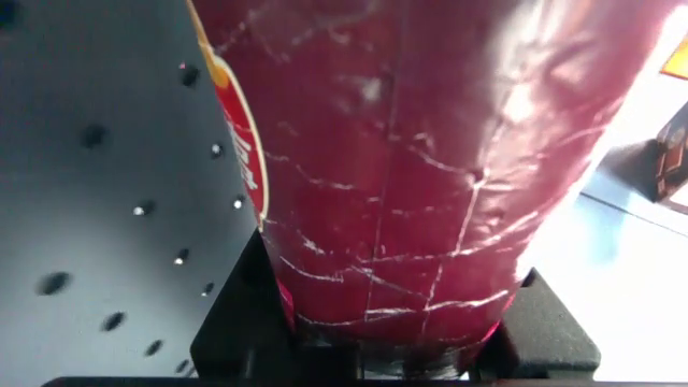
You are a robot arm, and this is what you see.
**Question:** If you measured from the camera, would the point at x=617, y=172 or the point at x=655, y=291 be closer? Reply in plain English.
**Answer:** The point at x=655, y=291 is nearer the lens.

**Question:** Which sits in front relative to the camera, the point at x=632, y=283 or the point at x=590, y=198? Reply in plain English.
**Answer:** That's the point at x=632, y=283.

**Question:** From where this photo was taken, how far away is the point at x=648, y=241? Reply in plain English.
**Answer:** It's about 9.9 inches away.

